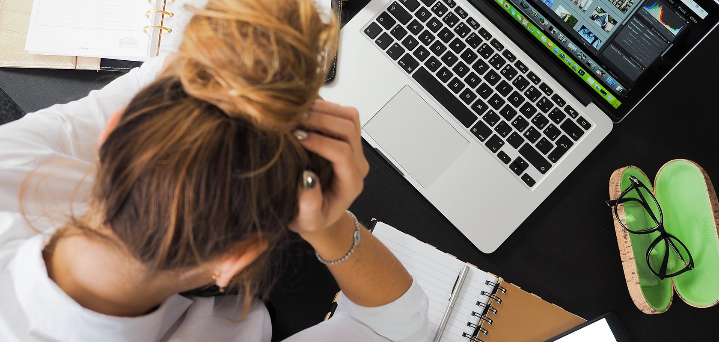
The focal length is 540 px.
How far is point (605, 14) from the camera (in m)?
0.586
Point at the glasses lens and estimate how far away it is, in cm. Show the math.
Position in the image: (638, 210)
Opposite edges: (629, 192), (649, 231)
Size in pixels = √((649 - 629)² + (231 - 192)²) = 44 px
Physical size ≈ 5.2 cm
Distance = focal length · physical size / size in pixels = 540 · 5.2 / 44 = 63.8 cm
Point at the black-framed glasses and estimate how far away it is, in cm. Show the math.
Position in the image: (665, 243)
Opposite edges: (625, 190), (680, 274)
Size in pixels = √((680 - 625)² + (274 - 190)²) = 100 px
Physical size ≈ 11.9 cm
Distance = focal length · physical size / size in pixels = 540 · 11.9 / 100 = 64.3 cm
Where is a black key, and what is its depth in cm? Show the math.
Position in the image: (444, 96)
Opposite edges: (416, 70), (472, 123)
Size in pixels = √((472 - 416)² + (123 - 70)²) = 77 px
Physical size ≈ 9.6 cm
Distance = focal length · physical size / size in pixels = 540 · 9.6 / 77 = 67.3 cm
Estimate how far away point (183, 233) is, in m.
0.372
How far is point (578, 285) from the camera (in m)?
0.651
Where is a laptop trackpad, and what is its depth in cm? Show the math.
Position in the image: (416, 137)
Opposite edges: (382, 107), (449, 166)
Size in pixels = √((449 - 382)² + (166 - 107)²) = 89 px
Physical size ≈ 10.9 cm
Distance = focal length · physical size / size in pixels = 540 · 10.9 / 89 = 66.1 cm
